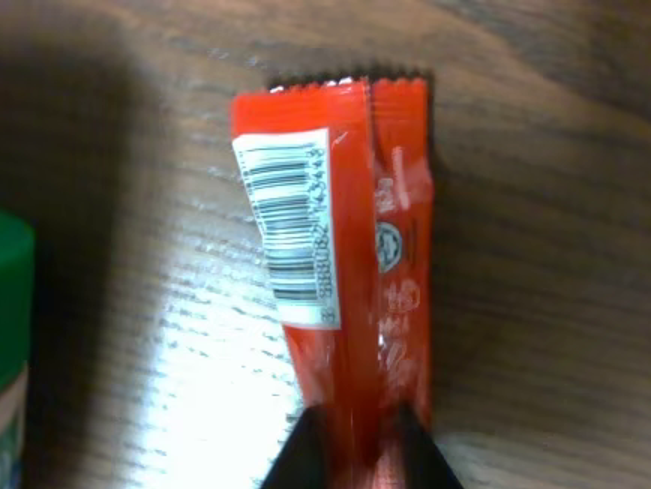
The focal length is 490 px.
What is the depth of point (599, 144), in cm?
8.6
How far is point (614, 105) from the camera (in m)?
0.085
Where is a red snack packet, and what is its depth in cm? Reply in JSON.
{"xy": [329, 140], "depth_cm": 8.3}
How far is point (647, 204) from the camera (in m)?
0.087
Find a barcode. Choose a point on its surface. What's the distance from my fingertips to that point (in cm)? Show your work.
Where the fingertips would meet: at (345, 446), depth ≈ 9.5 cm
Barcode: at (282, 159), depth ≈ 8.5 cm
Ahead = object depth - fingertip depth = 8.5 - 9.5 = -1.0 cm
Right of the fingertips ≈ -1.1 cm
Down from the fingertips ≈ -5.4 cm
Total distance = √(ahead² + right² + down²) = √((-1.0)² + (-1.1)² + (-5.4)²) = 5.6 cm
